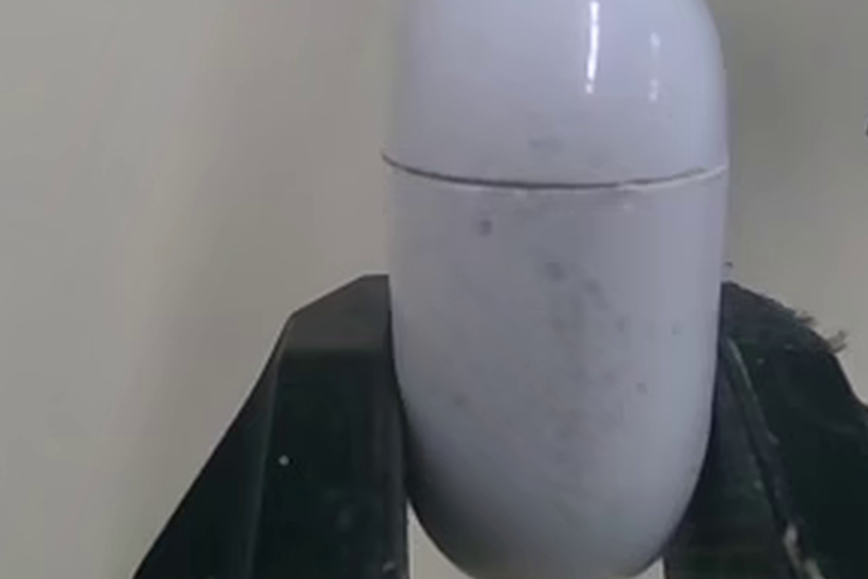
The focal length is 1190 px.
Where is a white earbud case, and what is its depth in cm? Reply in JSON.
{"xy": [553, 245], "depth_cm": 6.6}
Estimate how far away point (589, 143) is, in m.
0.066
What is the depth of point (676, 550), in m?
0.078
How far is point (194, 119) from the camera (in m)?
0.282
